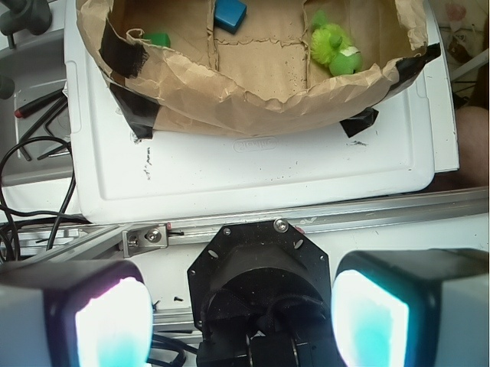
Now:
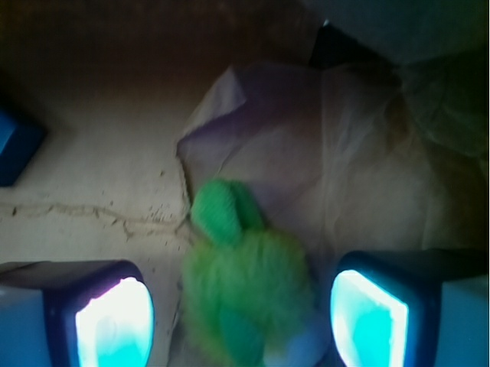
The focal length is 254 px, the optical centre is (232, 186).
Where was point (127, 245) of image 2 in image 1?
[281, 50]
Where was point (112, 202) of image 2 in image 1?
[274, 35]
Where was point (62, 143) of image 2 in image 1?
[253, 17]
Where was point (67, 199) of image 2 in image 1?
[258, 36]
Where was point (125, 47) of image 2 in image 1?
out of view
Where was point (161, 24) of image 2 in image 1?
out of view
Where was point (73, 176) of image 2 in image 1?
[259, 28]
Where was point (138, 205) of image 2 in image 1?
[284, 35]
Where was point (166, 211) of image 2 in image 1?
[294, 36]
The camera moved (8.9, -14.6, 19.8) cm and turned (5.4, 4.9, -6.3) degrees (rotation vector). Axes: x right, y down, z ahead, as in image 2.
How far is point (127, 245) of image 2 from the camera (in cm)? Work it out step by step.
Match in image 1: (281, 50)
Lens distortion: small
Without the rotation = (281, 50) rotated by (-5.4, -4.9, 6.3) degrees = (270, 86)
Parallax in y = 86 - 245 = -159 px
Pixels from centre = 86 - 186 = -100 px
Depth = (focal length * move down - pixels from centre * move ahead) / parallax = (254 * (-14.6) - (-100) * 19.8) / (-159) = (-3708.4 - (-1980)) / (-159) = -1728.4 / (-159) = 10.9 cm
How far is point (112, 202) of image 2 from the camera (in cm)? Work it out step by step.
Match in image 1: (274, 35)
Lens distortion: too large to triangulate
Estimated depth ≈ 10.1 cm
